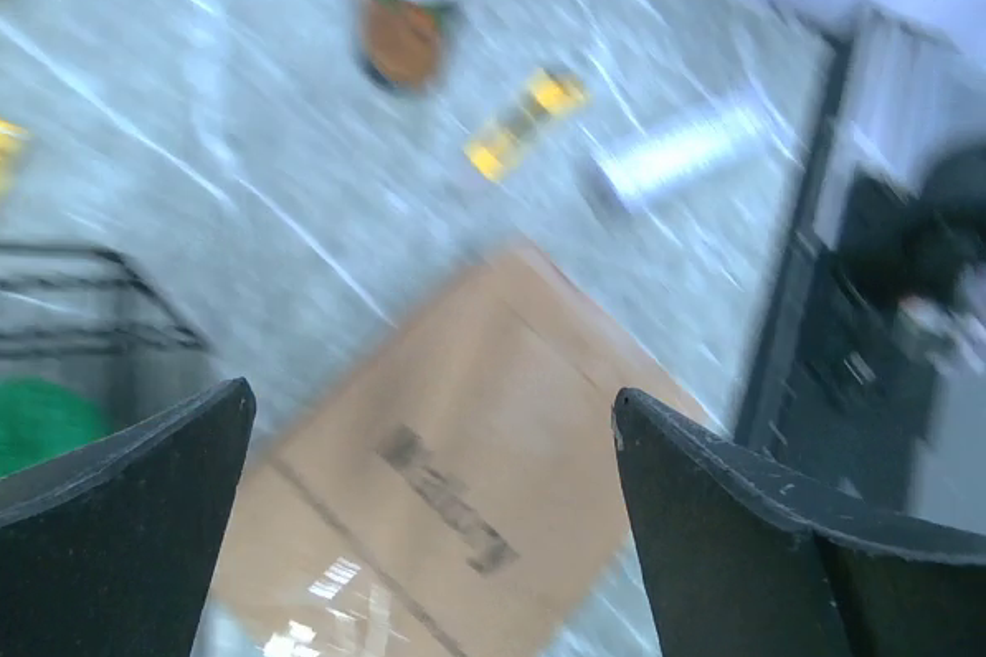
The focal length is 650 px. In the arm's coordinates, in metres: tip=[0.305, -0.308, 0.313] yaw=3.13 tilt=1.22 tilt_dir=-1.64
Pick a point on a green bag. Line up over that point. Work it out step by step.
Green bag: pixel (7, 425)
Going straight down, the gripper lands at: (391, 482)
Offset right in the picture ~ -0.173 m
Offset up in the picture ~ 0.017 m
Picture right, in the arm's axes = (cos(yaw), sin(yaw)) = (cos(3.13), sin(3.13)) = (-1.000, 0.012)
Picture up, in the arm's axes = (-sin(yaw), cos(yaw)) = (-0.012, -1.000)
Move = offset right * picture right + offset up * picture up = -0.173 * (-1.000, 0.012) + 0.017 * (-0.012, -1.000) = (0.173, -0.019) m
Target = tip + move = (0.305, -0.308) + (0.173, -0.019) = (0.478, -0.327) m
Length of the move = sqrt(0.173**2 + (-0.019)**2) = 0.174 m
Already lined up (within 0.02 m)? 0.174 >= 0.02, so no
